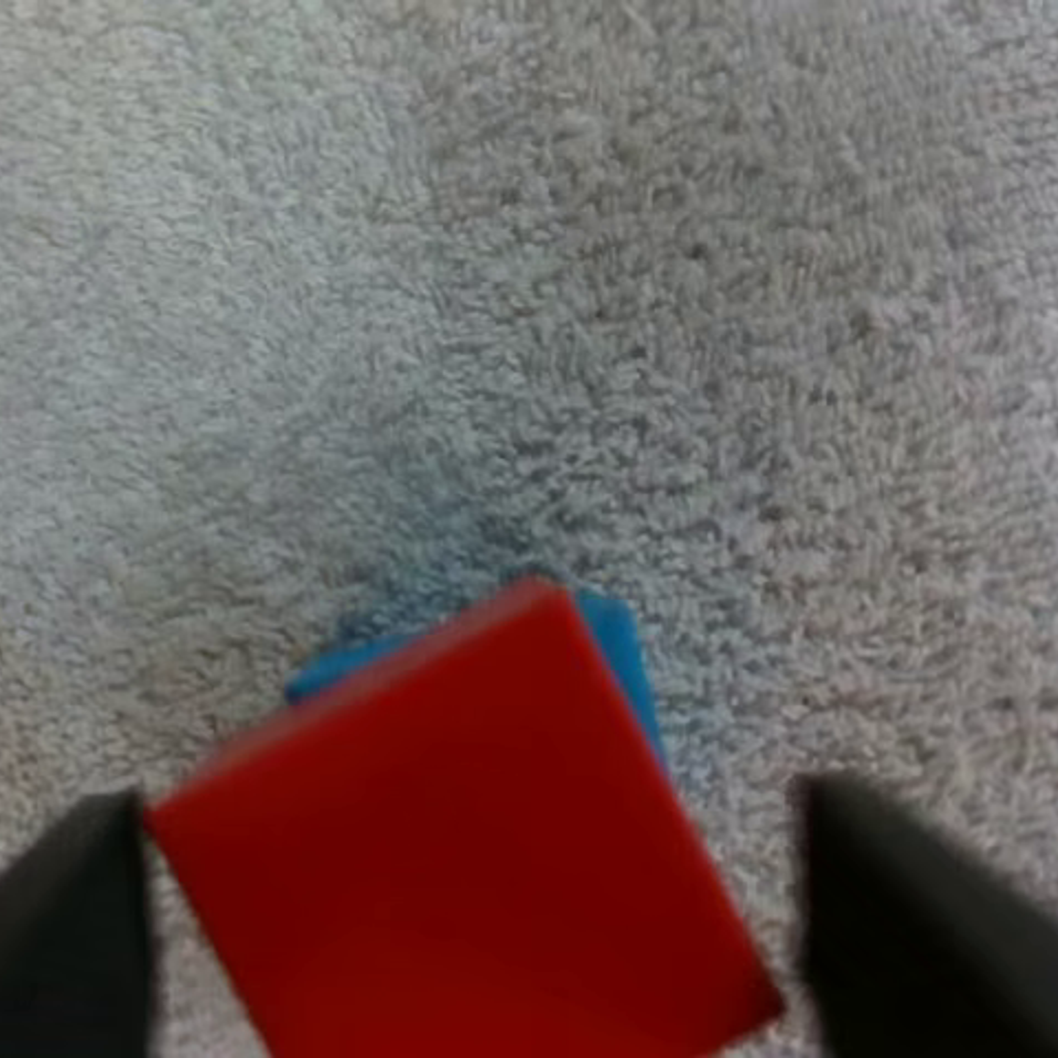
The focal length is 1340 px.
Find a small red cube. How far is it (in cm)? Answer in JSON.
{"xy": [446, 860], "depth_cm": 11.0}
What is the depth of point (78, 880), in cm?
10.1
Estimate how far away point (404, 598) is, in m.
0.187
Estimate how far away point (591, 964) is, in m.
0.110
